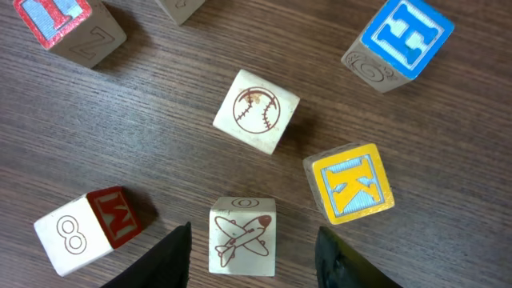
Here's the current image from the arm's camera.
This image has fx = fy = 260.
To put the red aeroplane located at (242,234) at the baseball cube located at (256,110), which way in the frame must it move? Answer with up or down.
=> Up
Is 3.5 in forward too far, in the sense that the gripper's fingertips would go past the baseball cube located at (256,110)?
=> Yes
